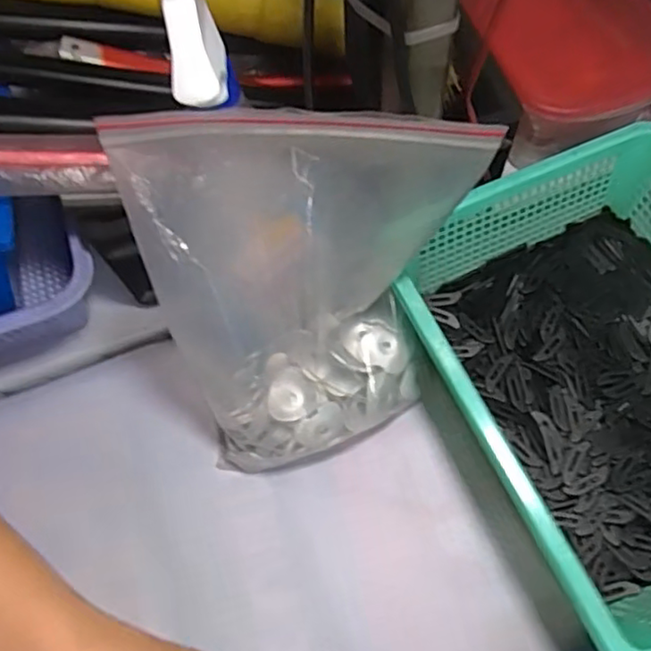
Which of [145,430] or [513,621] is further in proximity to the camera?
[145,430]

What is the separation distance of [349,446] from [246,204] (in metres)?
0.205

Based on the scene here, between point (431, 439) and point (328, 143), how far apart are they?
9.57 inches

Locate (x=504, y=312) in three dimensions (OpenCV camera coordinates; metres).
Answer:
(0.137, -0.010, 0.483)

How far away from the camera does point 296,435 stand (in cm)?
42.3

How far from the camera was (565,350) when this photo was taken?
1.537 ft

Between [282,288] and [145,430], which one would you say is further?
[145,430]

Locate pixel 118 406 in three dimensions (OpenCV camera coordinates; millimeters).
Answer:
(-163, 64, 502)

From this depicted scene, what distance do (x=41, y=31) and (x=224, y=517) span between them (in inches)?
15.85

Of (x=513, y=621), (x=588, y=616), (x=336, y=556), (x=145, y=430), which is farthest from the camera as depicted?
(x=145, y=430)

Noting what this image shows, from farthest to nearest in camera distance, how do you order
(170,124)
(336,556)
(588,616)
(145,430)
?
(145,430), (336,556), (588,616), (170,124)

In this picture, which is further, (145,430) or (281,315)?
(145,430)

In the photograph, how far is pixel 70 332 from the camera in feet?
1.752

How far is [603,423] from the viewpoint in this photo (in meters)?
0.447

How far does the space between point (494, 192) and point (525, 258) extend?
0.080m

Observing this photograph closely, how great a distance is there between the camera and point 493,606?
0.408 metres

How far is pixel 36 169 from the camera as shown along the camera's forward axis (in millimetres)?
413

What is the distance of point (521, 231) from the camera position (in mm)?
496

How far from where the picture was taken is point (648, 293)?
483 mm

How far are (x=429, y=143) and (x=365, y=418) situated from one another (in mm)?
201

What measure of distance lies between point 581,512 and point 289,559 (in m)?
0.202

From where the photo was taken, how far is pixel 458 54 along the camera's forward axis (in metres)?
0.510

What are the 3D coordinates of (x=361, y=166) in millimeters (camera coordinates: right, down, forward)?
(19, -84, 336)
